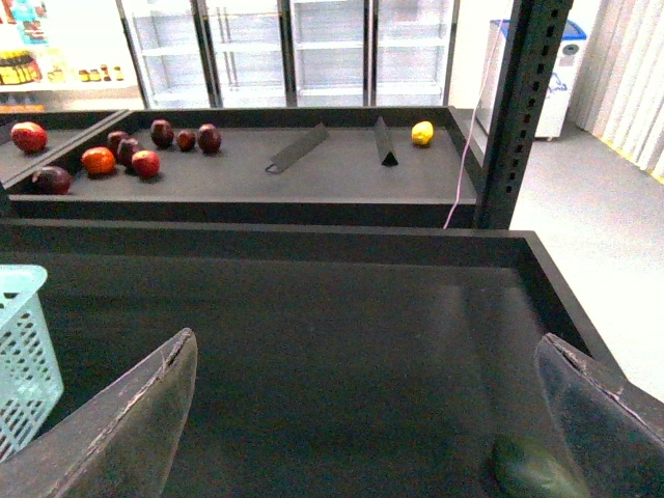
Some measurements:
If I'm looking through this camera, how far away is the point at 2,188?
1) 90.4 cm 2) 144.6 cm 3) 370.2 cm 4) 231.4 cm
1) 90.4 cm
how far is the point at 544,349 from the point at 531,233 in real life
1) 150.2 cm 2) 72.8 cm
2) 72.8 cm
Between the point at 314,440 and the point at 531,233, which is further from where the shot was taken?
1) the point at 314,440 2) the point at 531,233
2) the point at 531,233
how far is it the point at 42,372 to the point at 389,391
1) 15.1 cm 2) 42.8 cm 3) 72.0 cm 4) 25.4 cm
2) 42.8 cm
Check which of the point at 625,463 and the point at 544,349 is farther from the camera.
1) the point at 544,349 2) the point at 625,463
1) the point at 544,349
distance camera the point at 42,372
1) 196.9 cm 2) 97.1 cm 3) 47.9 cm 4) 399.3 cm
3) 47.9 cm
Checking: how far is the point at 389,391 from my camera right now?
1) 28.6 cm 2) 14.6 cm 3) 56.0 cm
3) 56.0 cm
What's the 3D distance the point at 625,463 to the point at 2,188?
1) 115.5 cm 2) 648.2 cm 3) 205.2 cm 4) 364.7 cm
1) 115.5 cm
